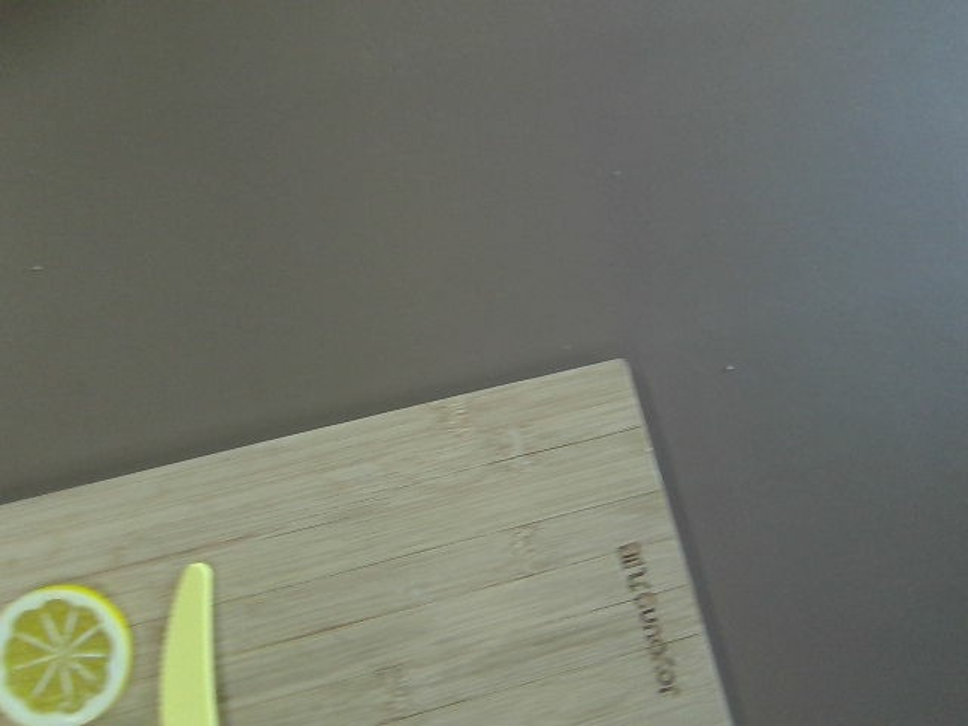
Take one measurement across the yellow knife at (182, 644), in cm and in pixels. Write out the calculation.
True size ~ 2.0 cm
Opposite edges: (165, 644), (212, 644)
Apparent size = 212 - 165 = 47 px
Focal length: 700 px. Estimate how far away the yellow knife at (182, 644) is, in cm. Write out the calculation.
Distance = focal length * true size / apparent size = 700 * 2.0 / 47 = 29.8 cm
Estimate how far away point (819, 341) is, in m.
0.357
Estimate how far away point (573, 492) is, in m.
0.323
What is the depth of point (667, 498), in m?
0.340
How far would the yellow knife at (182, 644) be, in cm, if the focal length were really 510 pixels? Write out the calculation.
Distance = focal length * true size / apparent size = 510 * 2.0 / 47 = 21.7 cm
